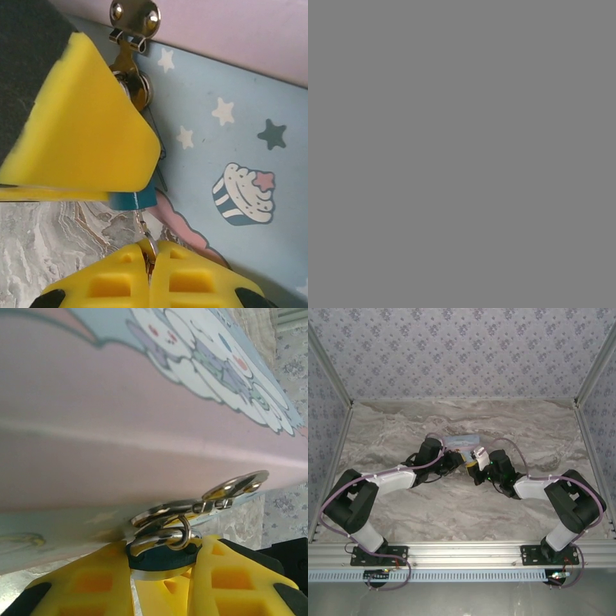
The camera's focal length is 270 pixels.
depth reading for the padlock at (131, 199)	7.9 cm
depth reading for the tin at (257, 127)	6.4 cm
depth reading for the pink lid at (271, 36)	5.6 cm
